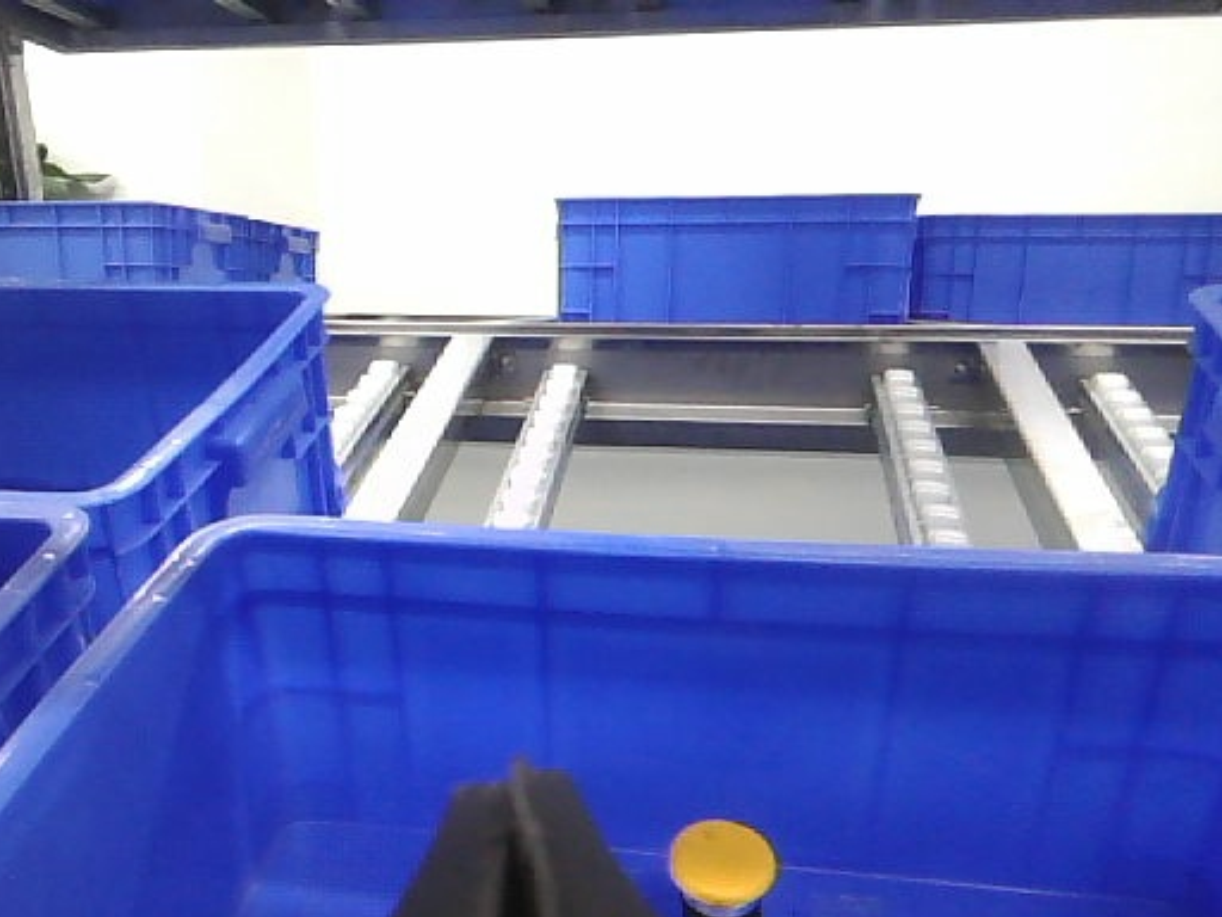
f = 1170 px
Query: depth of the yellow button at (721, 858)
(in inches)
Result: I'd say 16.9 inches.
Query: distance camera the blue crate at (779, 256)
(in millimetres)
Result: Estimated at 1445 millimetres.
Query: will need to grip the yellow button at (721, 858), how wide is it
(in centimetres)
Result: Probably around 3.7 centimetres.
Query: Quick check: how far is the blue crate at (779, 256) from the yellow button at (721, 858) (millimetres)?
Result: Somewhere around 1151 millimetres.
